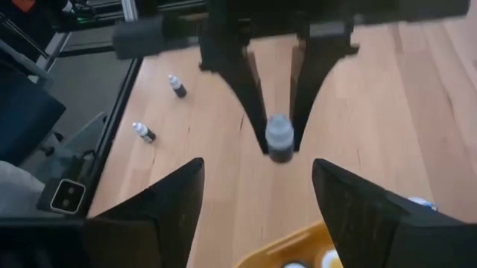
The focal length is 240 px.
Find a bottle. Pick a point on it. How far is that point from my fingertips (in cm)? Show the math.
Where the fingertips would meet: pixel (261, 174), depth ≈ 10.9 cm
Bottle: pixel (146, 134), depth ≈ 38.9 cm
Forward = object depth - fingertip depth = 38.9 - 10.9 = 28.0 cm
Right of the fingertips ≈ -15.6 cm
Down from the fingertips ≈ -1.7 cm
Total distance = √(forward² + right² + down²) = √(28.0² + (-15.6)² + (-1.7)²) = 32.1 cm
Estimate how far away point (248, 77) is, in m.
0.143
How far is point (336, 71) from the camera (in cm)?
39.0
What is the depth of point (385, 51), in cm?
38.6
